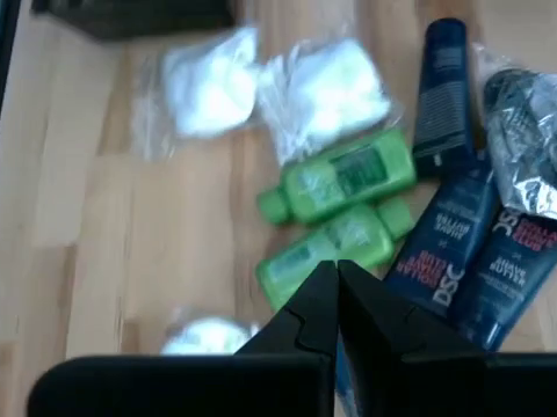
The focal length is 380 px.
Prompt: depth from camera for pixel <19, 134>
Answer in inches. No need to be exact. Use a full sentence.
Response: The camera sees pixel <19, 134> at a depth of 13 inches.

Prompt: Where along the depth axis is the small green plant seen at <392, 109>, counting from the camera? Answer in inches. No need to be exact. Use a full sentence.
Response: There isn't a small green plant in this view.

Prompt: Point to any green bottles.
Response: <339, 204>

